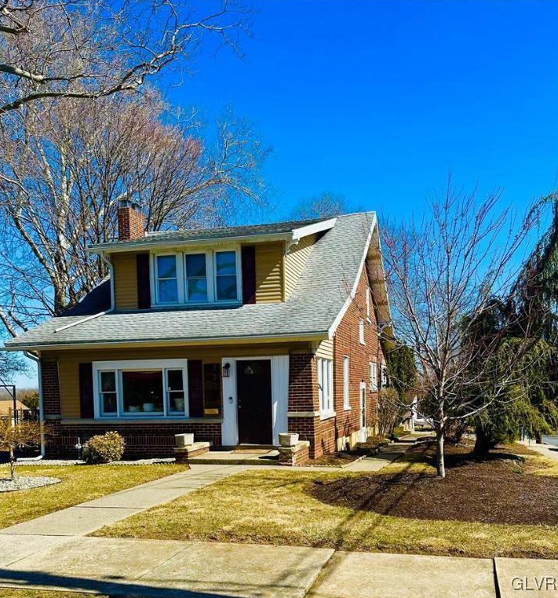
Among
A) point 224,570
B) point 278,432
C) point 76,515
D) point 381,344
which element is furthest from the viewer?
point 381,344

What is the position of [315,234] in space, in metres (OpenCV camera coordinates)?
(1.20, -2.11, 19.08)

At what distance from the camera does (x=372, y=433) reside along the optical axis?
840 inches

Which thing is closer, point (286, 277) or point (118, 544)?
point (118, 544)

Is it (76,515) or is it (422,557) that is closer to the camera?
(422,557)

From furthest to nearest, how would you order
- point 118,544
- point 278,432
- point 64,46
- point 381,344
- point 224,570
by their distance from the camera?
point 381,344, point 278,432, point 64,46, point 118,544, point 224,570

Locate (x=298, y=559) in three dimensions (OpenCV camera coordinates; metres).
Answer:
(0.20, 2.69, 6.04)

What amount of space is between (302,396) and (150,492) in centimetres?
478

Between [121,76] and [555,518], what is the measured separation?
10.6 metres

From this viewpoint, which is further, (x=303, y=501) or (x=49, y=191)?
(x=49, y=191)

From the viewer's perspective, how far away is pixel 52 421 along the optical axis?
1582 centimetres

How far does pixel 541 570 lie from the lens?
5506 mm

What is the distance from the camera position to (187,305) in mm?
16295

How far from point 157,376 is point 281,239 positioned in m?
4.85

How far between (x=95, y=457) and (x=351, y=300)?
24.1 ft

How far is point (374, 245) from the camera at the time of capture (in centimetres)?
2008

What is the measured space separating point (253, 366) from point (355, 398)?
5290 millimetres

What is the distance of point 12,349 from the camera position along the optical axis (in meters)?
15.5

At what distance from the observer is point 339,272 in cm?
1661

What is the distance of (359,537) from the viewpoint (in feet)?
22.2

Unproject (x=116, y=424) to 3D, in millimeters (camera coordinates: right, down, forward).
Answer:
(-4245, 3271, 15310)

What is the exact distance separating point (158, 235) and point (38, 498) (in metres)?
11.1

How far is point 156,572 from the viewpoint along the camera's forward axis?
19.0 ft
